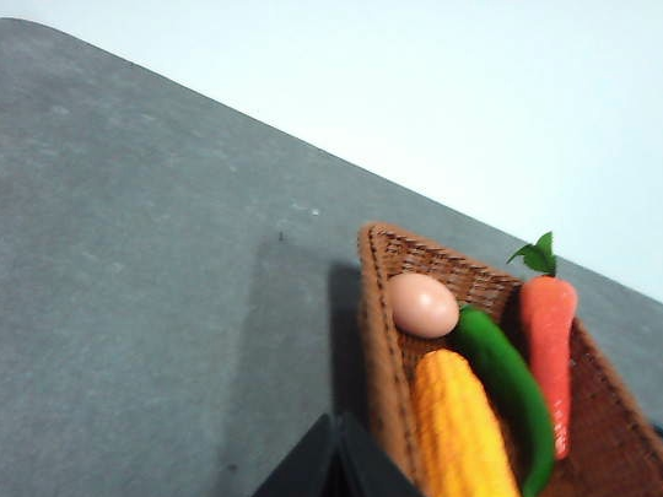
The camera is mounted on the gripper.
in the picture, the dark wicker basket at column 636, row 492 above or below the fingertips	below
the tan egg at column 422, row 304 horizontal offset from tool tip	60 mm right
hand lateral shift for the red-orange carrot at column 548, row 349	151 mm right
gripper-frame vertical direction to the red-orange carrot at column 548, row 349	down
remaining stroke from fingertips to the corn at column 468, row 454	116 mm
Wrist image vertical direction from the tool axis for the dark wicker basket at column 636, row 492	down
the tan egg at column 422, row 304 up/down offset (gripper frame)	75 mm down
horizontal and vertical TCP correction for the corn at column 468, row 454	61 mm right / 92 mm down
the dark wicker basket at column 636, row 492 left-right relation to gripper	right
